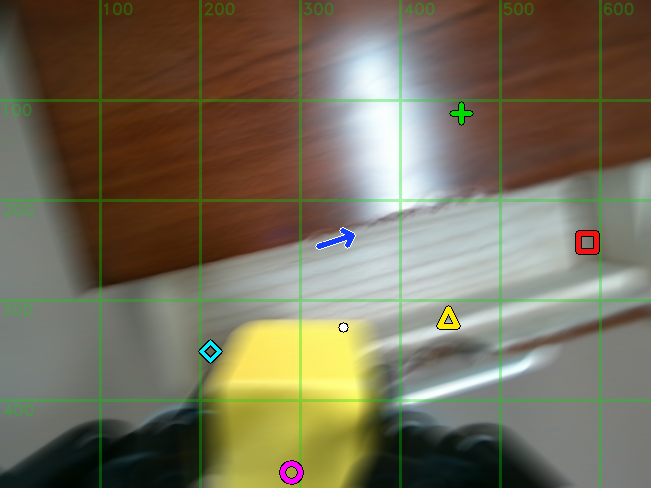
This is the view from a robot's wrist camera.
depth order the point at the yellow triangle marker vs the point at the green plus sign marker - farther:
The point at the yellow triangle marker.
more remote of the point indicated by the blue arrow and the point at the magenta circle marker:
The point indicated by the blue arrow.
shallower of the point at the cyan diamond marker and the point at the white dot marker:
The point at the white dot marker.
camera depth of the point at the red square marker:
0.298 m.
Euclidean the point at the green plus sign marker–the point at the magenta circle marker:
0.174 m.
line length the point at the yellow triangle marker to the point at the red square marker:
0.132 m.
